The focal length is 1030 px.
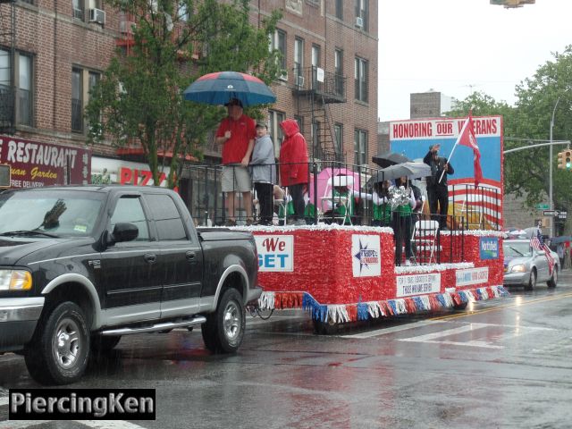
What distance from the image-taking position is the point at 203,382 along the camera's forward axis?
928 cm

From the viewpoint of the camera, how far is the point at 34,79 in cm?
2784

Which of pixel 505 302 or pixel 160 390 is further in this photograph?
pixel 505 302

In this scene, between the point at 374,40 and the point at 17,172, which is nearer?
the point at 17,172

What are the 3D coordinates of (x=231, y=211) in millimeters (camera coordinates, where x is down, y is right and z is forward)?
(-47, -818, 15258)

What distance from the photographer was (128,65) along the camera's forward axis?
90.5ft

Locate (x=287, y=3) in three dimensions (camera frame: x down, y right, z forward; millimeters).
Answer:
(-8313, 53, 40344)

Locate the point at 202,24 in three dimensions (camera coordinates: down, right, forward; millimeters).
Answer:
(-4886, -2150, 26391)

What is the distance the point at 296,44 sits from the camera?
41188 mm

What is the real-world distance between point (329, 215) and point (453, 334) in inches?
101

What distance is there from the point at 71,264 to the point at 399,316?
930 cm

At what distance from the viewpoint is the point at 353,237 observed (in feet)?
46.1

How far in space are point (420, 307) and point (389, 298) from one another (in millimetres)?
1216

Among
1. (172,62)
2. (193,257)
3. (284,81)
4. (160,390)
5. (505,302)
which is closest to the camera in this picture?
(160,390)

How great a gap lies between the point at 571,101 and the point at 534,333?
5588 centimetres

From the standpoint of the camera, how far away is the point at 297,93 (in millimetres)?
40719

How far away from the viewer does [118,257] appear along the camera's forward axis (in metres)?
9.79

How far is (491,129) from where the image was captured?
931 inches

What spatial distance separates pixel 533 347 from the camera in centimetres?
1253

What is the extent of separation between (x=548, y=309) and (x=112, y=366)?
1101cm

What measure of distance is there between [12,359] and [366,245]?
5.41 meters

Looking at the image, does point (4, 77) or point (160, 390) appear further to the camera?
point (4, 77)

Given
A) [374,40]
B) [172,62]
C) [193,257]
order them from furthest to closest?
[374,40] > [172,62] > [193,257]
